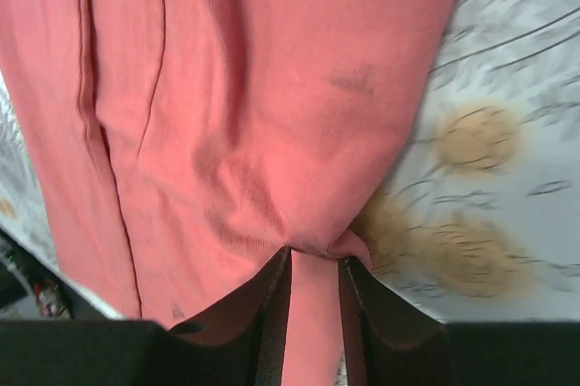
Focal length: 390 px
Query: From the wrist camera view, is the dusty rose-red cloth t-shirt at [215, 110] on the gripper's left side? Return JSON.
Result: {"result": true}
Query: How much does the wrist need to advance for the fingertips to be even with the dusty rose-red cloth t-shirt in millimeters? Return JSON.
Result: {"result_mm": 41}
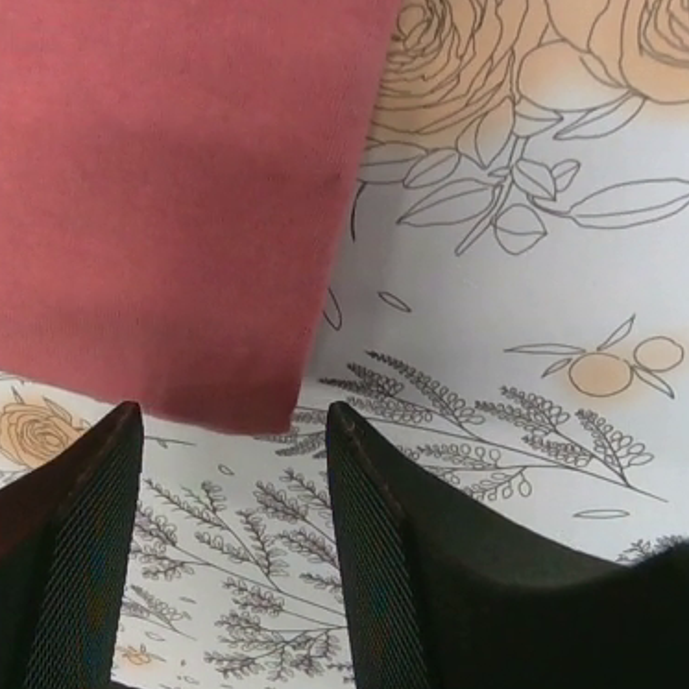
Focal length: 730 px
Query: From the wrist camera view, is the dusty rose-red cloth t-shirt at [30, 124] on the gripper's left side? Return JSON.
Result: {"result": true}
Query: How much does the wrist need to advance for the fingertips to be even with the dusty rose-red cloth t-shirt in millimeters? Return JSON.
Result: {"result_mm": 29}
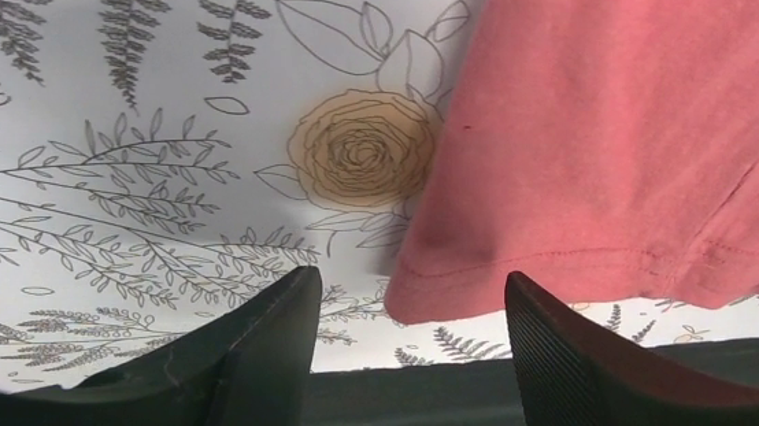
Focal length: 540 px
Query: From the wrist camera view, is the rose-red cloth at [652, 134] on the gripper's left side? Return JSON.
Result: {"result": false}
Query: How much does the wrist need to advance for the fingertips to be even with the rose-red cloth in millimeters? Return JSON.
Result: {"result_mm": 26}
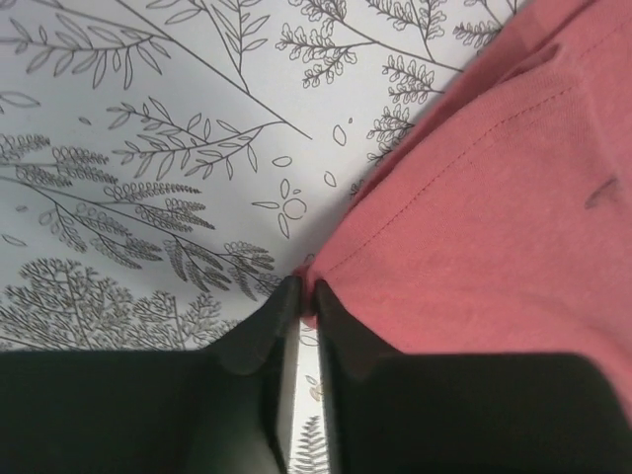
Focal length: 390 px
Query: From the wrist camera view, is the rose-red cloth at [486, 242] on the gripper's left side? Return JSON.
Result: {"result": false}
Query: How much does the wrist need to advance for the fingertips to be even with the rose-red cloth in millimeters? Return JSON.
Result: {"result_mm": 17}
